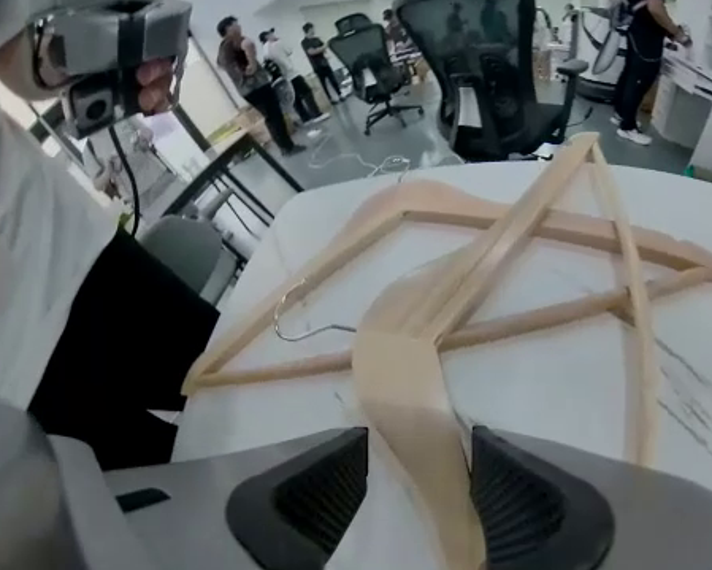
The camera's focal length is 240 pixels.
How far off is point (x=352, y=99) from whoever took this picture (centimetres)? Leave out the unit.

366.5

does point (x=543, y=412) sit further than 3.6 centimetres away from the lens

yes

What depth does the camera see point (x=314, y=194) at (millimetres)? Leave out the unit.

305

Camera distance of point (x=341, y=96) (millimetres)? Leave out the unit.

3776

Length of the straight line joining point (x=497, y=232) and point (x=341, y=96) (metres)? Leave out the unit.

4.898

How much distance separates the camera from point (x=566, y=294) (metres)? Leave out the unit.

0.104

